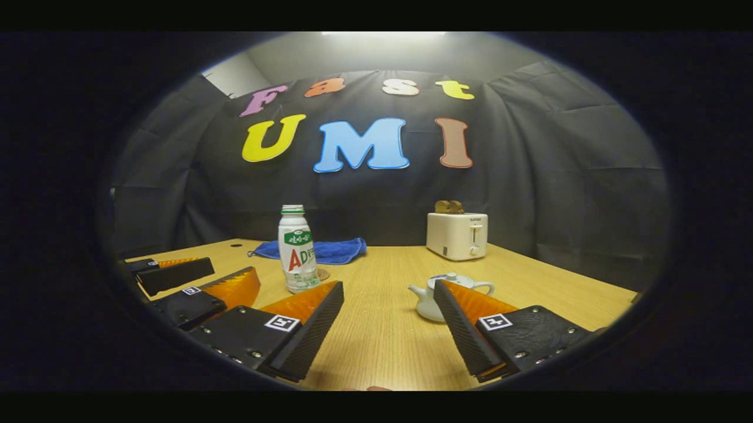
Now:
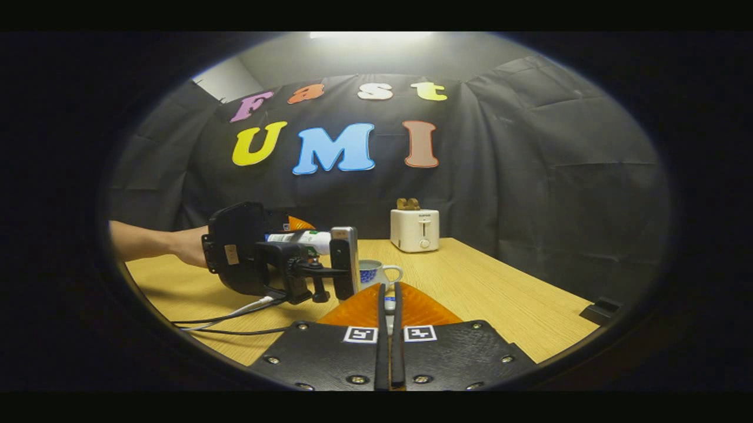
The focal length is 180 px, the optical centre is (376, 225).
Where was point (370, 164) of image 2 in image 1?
[404, 162]
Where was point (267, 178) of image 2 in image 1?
[284, 176]
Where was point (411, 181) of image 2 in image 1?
[445, 182]
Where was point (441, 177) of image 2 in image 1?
[475, 178]
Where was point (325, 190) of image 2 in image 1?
[352, 190]
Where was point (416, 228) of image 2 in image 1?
[467, 233]
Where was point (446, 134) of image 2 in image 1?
[477, 134]
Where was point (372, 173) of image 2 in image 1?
[404, 172]
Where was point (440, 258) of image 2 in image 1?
[492, 266]
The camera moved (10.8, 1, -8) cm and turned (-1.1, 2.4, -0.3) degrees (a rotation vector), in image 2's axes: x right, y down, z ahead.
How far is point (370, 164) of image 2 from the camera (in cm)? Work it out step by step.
Same point in image 1: (404, 162)
Lens distortion: too large to triangulate
Estimated depth ≈ 71.4 cm
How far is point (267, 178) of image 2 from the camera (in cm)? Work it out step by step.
Same point in image 1: (284, 176)
Lens distortion: too large to triangulate
Estimated depth ≈ 69.9 cm
